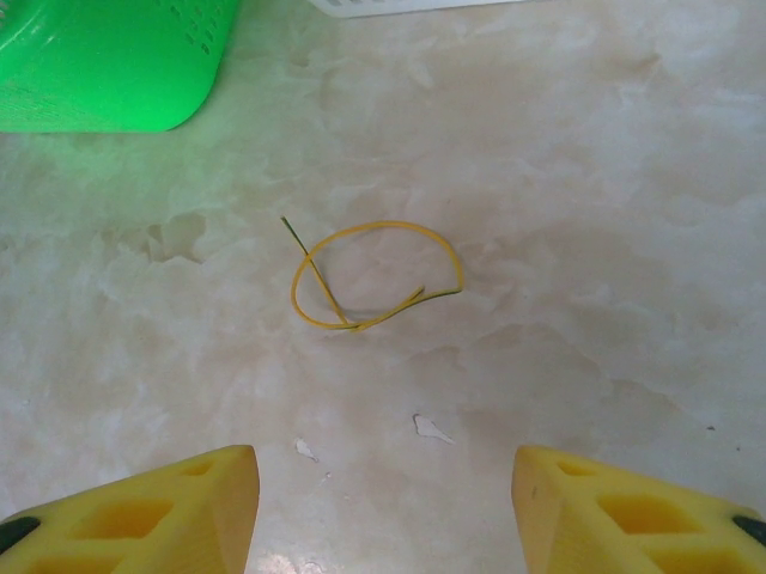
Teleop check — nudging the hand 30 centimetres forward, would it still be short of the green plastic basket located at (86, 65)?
No
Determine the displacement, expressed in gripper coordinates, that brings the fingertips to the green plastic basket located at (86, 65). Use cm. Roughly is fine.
It's 12 centimetres to the left, 7 centimetres up and 13 centimetres forward in the gripper's frame.
